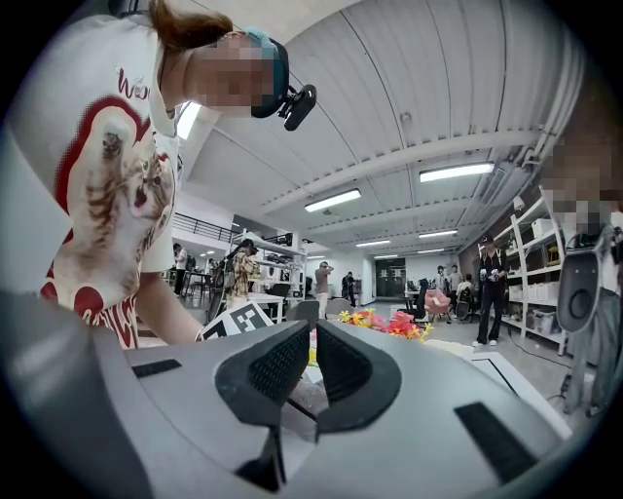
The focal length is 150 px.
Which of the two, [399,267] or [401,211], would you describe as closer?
[401,211]

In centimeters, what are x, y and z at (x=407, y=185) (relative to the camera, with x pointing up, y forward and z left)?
(127.1, 260.8, -192.8)

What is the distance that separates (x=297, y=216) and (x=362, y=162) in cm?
256.4

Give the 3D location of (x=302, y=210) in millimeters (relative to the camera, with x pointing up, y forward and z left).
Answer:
(1014, 3924, 318)

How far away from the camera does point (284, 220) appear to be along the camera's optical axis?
461.9 cm

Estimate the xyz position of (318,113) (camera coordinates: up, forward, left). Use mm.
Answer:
(1647, 1441, -60)

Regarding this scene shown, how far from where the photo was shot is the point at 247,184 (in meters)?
2.899

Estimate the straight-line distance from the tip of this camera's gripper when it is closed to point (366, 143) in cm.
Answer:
245.8

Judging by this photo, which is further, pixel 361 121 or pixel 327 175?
pixel 327 175

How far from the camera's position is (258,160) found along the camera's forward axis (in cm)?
223.4

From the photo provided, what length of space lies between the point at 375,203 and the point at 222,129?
341.3 centimetres

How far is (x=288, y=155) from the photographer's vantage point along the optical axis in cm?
215.0

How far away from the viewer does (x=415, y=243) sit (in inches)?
199.72

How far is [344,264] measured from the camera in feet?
18.827

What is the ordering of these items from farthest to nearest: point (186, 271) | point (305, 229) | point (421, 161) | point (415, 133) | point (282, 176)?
point (305, 229), point (186, 271), point (282, 176), point (421, 161), point (415, 133)

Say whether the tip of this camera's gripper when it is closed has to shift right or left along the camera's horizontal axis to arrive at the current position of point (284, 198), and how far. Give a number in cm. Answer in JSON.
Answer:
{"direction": "left", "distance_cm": 66.8}

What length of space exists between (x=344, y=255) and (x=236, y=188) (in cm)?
442.1

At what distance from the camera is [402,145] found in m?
1.734

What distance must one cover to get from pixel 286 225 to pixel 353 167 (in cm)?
314.4

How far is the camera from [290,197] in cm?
314.2

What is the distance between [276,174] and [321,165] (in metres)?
0.891

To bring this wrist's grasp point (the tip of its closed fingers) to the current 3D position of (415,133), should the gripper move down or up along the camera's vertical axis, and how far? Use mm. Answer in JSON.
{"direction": "up", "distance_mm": 1625}

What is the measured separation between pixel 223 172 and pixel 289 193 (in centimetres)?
146.3

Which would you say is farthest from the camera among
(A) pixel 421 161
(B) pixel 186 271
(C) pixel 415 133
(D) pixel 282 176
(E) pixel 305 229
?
(E) pixel 305 229

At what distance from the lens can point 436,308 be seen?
3.192 metres

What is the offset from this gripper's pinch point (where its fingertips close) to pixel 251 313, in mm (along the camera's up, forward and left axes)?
(-38, 77, 79)

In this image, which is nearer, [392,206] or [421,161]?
[421,161]
